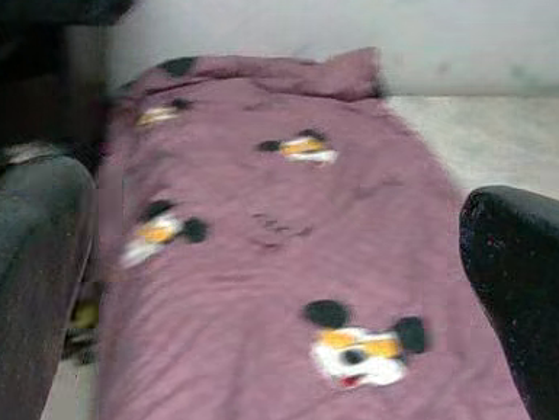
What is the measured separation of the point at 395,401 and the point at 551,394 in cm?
52.5

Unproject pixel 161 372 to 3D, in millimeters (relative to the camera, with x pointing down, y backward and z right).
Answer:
(163, -598, -118)

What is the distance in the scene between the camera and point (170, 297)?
69.3cm

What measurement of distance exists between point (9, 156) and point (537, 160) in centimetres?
94.6

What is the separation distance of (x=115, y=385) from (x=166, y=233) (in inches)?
9.22

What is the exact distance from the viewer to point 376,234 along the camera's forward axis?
0.821m

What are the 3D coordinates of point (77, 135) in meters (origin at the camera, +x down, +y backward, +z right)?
(-0.126, -0.986, -0.346)

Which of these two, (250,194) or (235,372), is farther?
(250,194)

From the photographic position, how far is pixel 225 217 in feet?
2.736

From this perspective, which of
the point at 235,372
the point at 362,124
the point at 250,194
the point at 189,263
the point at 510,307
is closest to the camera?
the point at 510,307

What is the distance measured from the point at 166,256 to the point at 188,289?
76mm

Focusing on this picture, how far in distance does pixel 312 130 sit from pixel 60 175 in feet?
3.306

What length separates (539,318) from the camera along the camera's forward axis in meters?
0.082

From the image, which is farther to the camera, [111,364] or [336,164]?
[336,164]

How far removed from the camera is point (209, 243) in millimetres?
782

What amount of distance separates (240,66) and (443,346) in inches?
31.83

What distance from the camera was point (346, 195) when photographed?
0.906m

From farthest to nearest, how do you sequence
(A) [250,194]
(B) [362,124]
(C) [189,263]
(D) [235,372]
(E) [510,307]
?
(B) [362,124] → (A) [250,194] → (C) [189,263] → (D) [235,372] → (E) [510,307]

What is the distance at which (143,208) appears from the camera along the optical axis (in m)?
0.882

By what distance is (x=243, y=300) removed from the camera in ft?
2.276

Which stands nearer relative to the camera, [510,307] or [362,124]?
[510,307]

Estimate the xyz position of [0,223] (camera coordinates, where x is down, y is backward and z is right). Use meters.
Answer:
(0.002, -0.070, -0.034)

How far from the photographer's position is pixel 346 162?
992 mm
